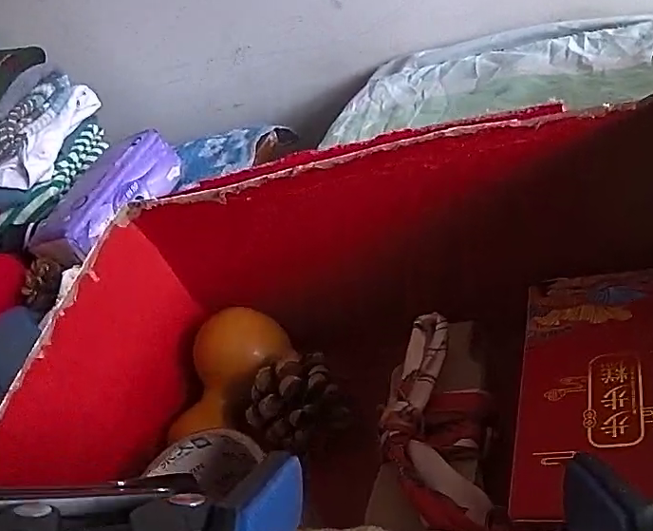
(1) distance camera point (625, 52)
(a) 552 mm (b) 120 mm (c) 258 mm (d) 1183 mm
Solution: (a)
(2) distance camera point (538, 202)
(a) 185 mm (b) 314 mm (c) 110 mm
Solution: (b)
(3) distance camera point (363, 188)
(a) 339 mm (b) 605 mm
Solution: (a)
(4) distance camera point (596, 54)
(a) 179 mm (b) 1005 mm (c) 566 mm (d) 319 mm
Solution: (c)
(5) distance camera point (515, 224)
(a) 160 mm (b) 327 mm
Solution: (b)
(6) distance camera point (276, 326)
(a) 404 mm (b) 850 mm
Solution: (a)
